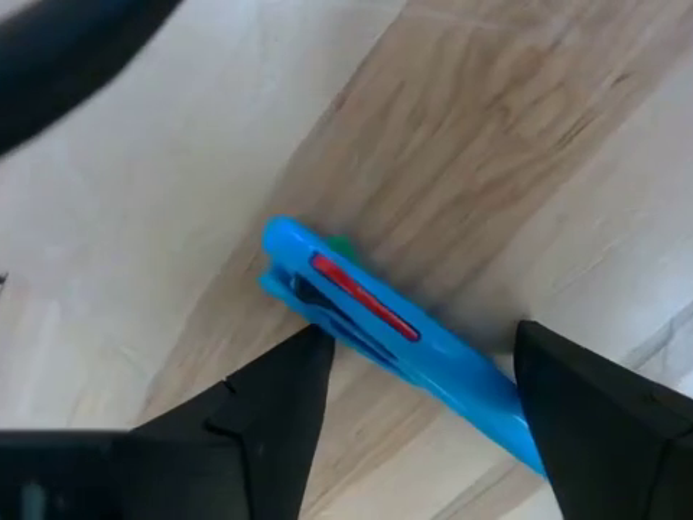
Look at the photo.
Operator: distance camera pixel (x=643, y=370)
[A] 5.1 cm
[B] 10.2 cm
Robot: [B]
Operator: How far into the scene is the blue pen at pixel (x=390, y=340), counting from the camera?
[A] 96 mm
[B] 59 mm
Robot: [A]
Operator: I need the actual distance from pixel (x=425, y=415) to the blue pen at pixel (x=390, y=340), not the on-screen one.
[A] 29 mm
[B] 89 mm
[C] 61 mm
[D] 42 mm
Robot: [A]
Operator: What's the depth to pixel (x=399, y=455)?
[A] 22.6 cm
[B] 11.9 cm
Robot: [B]
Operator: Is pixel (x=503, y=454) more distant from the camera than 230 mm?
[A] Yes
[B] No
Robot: [B]
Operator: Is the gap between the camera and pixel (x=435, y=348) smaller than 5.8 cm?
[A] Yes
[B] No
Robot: [B]
